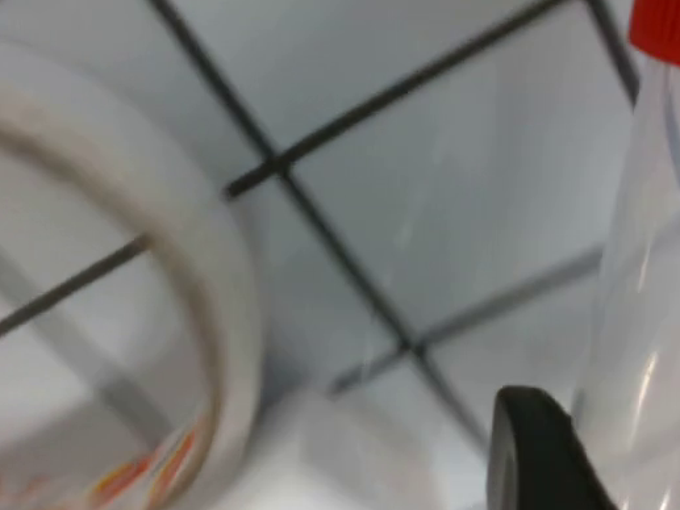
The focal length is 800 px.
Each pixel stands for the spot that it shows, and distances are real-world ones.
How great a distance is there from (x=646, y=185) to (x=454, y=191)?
27 mm

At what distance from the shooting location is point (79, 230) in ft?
0.390

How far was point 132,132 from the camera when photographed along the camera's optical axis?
0.099 m

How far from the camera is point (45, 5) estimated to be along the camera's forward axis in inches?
3.97

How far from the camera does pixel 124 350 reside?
0.128 metres

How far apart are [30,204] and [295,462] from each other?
54mm

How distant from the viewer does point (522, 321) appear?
5.07 inches

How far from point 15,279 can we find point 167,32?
4.6 cm

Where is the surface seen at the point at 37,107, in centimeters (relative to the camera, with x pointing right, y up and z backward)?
(-3.4, 1.7, -9.1)

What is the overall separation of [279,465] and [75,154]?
0.173 feet

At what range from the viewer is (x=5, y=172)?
0.378 ft

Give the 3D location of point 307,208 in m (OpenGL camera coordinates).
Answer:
(-0.005, 0.007, -0.119)

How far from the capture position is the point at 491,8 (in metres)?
0.109

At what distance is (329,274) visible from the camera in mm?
123
